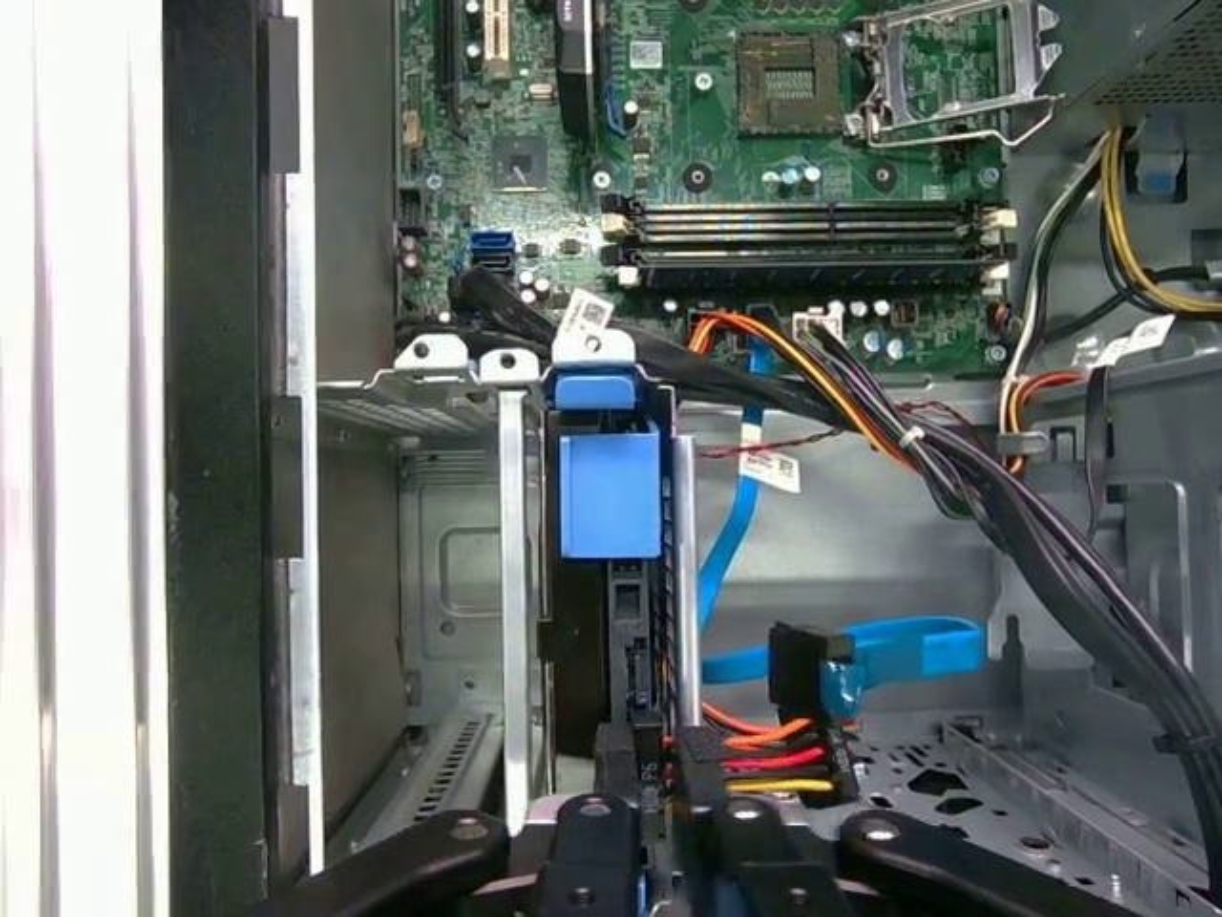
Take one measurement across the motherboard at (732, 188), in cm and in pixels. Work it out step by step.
Actual span ≈ 24.6 cm
Endpoints: (398, 188), (1005, 188)
Span in pixels = 1005 - 398 = 607 px
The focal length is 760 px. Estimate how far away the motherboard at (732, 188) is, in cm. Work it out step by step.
Distance from the camera = focal length × actual span / span in pixels = 760 × 24.6 / 607 = 30.8 cm
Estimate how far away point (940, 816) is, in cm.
24.2
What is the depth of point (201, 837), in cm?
14.2
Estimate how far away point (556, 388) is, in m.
0.16
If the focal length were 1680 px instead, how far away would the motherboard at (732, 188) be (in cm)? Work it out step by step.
Distance from the camera = focal length × actual span / span in pixels = 1680 × 24.6 / 607 = 68.1 cm
